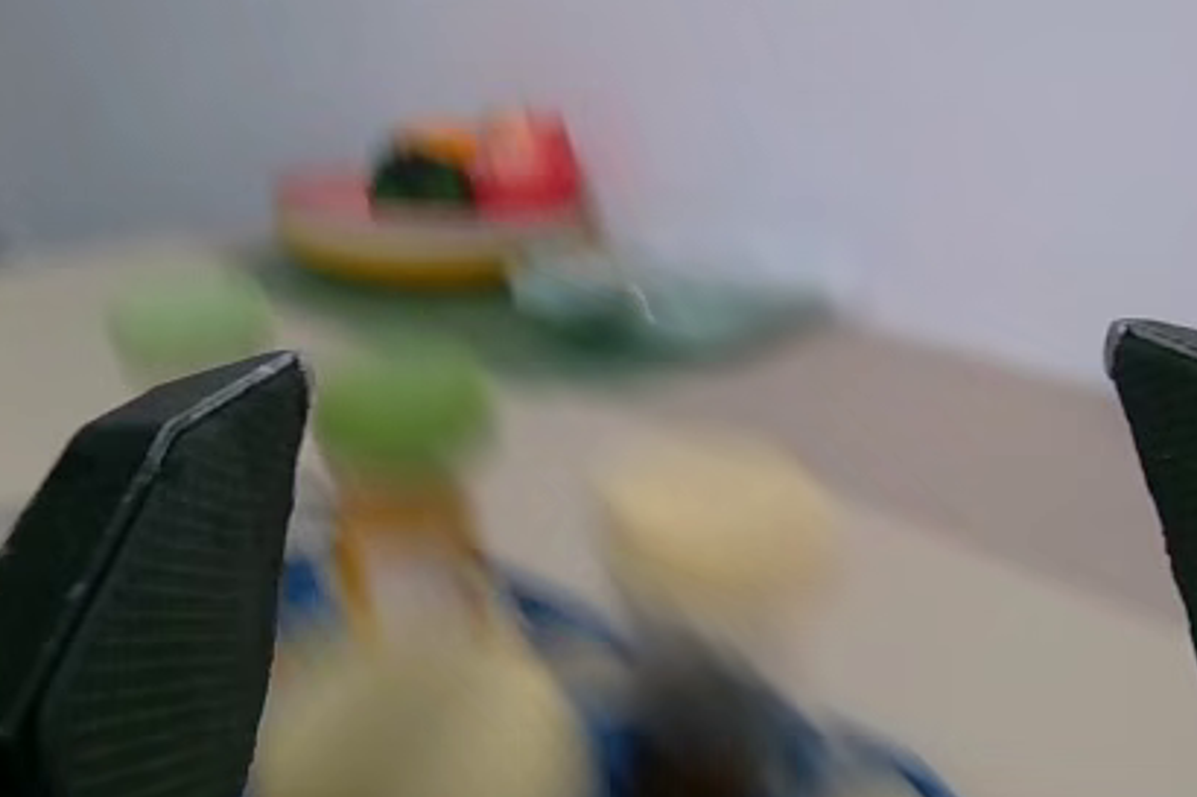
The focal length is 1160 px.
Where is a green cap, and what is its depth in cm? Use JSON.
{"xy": [413, 410], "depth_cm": 20.6}
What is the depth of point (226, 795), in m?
0.077
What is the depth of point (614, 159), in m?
0.735
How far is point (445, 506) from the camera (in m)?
0.219
